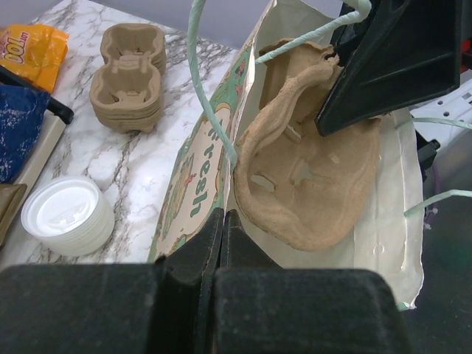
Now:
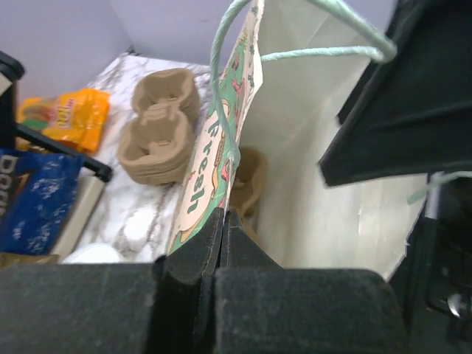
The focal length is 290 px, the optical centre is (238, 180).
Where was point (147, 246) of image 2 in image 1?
[113, 185]
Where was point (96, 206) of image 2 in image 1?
[57, 146]
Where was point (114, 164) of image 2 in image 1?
[74, 107]
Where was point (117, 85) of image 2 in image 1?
[70, 27]
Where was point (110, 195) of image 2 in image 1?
[72, 137]
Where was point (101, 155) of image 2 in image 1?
[58, 97]
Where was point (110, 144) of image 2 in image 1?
[68, 88]
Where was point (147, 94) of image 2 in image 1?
[114, 43]
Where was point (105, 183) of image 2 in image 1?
[66, 125]
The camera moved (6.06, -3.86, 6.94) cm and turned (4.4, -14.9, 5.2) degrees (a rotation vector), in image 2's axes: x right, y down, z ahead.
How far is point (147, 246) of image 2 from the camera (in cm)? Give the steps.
In image 1: (113, 185)
Lens distortion: small
With the camera's turn undone = (113, 185) rotated by (-4.4, 14.9, -5.2) degrees = (196, 214)
Shift in x = 196 − 147 = 49 px
Pixels from centre = 196 − 238 = -42 px
Depth = (focal length × move right − pixels from centre × move ahead) ÷ shift = (290 × 6.06 − (-42) × 6.94) ÷ 49 = (1757.4 − (-291.48)) ÷ 49 = 2048.88 ÷ 49 = 41.8 cm
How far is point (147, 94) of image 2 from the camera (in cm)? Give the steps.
In image 1: (114, 43)
Lens distortion: small
With the camera's turn undone = (114, 43) rotated by (-4.4, 14.9, -5.2) degrees = (189, 86)
Shift in x = 189 − 147 = 42 px
Pixels from centre = 189 − 238 = -49 px
Depth = (focal length × move right − pixels from centre × move ahead) ÷ shift = (290 × 6.06 − (-49) × 6.94) ÷ 42 = (1757.4 − (-340.06)) ÷ 42 = 2097.46 ÷ 42 = 49.9 cm
